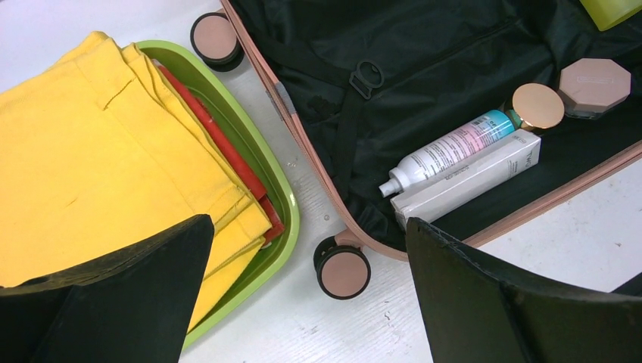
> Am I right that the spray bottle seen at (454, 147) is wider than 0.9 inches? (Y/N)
Y
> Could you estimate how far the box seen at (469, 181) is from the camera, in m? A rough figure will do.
The box seen at (469, 181) appears at a camera distance of 0.32 metres.
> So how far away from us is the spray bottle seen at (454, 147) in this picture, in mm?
The range from the camera to the spray bottle seen at (454, 147) is 348 millimetres.
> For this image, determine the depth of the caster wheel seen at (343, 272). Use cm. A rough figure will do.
Along the camera's viewing axis, the caster wheel seen at (343, 272) is 33 centimetres out.
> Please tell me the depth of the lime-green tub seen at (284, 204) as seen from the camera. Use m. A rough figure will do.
Looking through the camera, the lime-green tub seen at (284, 204) is about 0.32 metres away.
